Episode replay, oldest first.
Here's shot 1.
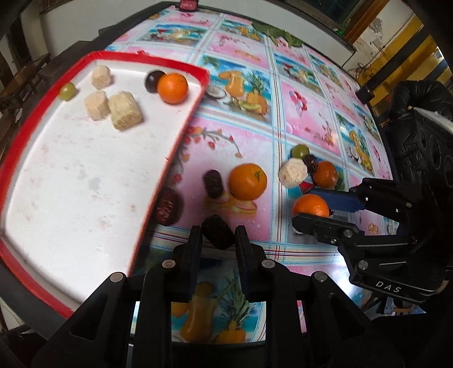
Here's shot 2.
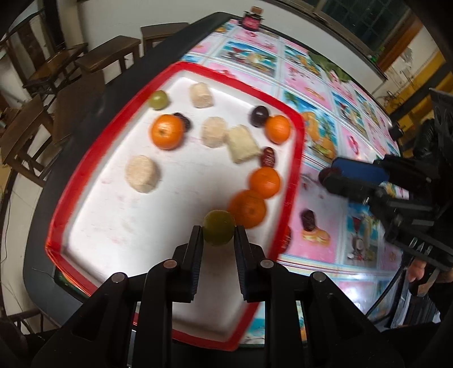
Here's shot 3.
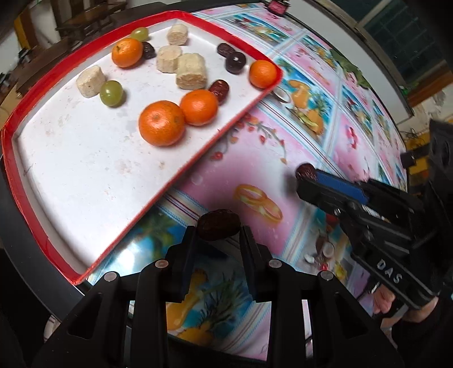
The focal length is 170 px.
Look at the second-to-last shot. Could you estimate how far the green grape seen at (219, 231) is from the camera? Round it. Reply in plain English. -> The image puts the green grape seen at (219, 231) at a depth of 11 centimetres.
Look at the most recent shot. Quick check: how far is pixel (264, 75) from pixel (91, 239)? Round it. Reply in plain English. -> In the real scene, pixel (264, 75) and pixel (91, 239) are separated by 23 centimetres, point to point.
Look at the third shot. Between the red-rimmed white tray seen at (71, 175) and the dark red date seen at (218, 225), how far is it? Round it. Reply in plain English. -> The Euclidean distance from the dark red date seen at (218, 225) to the red-rimmed white tray seen at (71, 175) measures 13 centimetres.
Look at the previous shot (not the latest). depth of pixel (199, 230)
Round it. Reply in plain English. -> Along the camera's viewing axis, pixel (199, 230) is 11 centimetres out.
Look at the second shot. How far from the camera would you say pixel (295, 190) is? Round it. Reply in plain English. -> Pixel (295, 190) is at a depth of 17 centimetres.
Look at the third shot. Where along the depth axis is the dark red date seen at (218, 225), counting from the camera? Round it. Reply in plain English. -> Along the camera's viewing axis, the dark red date seen at (218, 225) is 12 centimetres out.
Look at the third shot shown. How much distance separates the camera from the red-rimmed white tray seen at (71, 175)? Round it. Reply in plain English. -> The distance from the camera to the red-rimmed white tray seen at (71, 175) is 11 centimetres.
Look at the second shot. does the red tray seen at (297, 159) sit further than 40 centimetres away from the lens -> no
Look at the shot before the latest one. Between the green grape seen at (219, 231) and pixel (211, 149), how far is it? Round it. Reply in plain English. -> Pixel (211, 149) and the green grape seen at (219, 231) sit about 11 centimetres from each other.
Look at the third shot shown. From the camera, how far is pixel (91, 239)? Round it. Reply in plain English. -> The distance between the lens and pixel (91, 239) is 11 centimetres.
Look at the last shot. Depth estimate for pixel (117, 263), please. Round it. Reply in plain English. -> Pixel (117, 263) appears at a camera distance of 11 centimetres.
